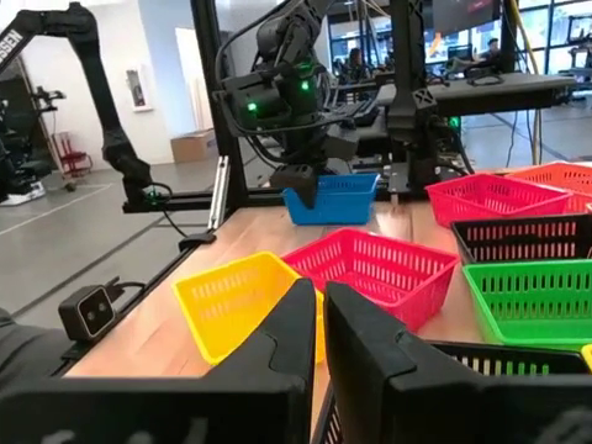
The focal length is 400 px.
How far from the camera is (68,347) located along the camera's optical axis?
0.431 meters

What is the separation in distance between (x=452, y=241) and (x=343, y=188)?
0.715 feet

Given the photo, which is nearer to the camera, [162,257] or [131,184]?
[131,184]

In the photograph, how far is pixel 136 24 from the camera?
4564mm

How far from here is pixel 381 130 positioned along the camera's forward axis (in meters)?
1.075

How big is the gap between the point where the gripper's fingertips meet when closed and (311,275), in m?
0.338

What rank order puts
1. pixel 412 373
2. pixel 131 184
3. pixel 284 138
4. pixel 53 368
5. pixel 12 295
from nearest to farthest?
pixel 412 373
pixel 53 368
pixel 284 138
pixel 131 184
pixel 12 295

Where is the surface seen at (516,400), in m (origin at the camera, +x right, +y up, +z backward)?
(0.020, -0.016, -0.037)

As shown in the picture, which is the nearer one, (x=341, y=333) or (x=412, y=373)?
(x=412, y=373)

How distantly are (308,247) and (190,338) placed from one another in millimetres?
165

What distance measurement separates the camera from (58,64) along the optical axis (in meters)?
4.482

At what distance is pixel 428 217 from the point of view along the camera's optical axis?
64.0 centimetres

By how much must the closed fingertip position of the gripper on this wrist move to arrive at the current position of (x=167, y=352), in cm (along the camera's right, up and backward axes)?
(-13.8, -11.2, -29.0)

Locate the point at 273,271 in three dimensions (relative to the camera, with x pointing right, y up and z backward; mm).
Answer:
(-26, -55, -441)

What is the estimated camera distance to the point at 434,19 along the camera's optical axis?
1.279 metres

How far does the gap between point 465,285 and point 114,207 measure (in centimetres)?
378.1

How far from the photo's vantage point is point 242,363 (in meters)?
0.061

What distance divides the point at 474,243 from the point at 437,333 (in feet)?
0.453

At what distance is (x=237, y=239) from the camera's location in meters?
0.654

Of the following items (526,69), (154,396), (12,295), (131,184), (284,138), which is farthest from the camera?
(12,295)

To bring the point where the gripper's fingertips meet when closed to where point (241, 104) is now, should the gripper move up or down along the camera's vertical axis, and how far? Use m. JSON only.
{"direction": "up", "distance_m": 0.169}

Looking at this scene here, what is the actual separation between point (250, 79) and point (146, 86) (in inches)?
190.57

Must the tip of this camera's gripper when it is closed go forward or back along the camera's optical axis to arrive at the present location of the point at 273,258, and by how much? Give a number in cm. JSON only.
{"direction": "forward", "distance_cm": 32.5}

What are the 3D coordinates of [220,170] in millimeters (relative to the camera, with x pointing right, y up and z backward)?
(-147, 98, -767)

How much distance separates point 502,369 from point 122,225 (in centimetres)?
334.1

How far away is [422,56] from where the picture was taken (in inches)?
25.72

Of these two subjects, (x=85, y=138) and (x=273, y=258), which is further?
(x=85, y=138)
